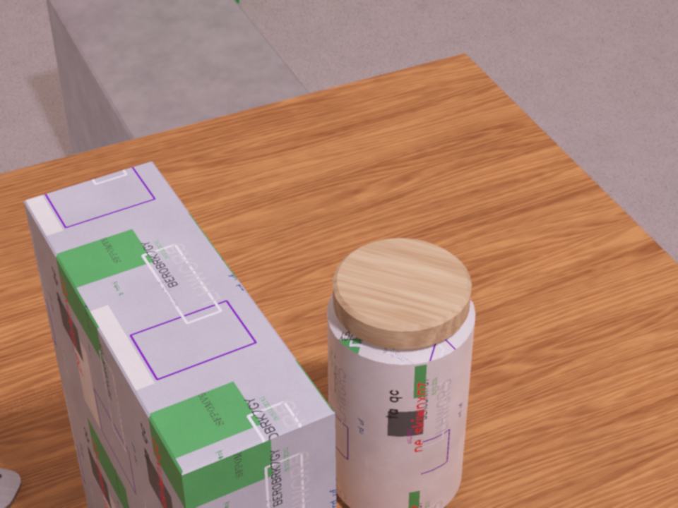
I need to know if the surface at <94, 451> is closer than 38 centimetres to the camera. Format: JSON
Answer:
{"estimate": false}
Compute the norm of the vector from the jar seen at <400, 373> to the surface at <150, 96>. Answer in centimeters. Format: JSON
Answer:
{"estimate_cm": 138}
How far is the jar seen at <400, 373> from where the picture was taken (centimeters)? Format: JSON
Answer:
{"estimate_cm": 58}
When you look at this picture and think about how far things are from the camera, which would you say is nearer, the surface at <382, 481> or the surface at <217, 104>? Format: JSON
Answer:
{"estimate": "surface at <382, 481>"}
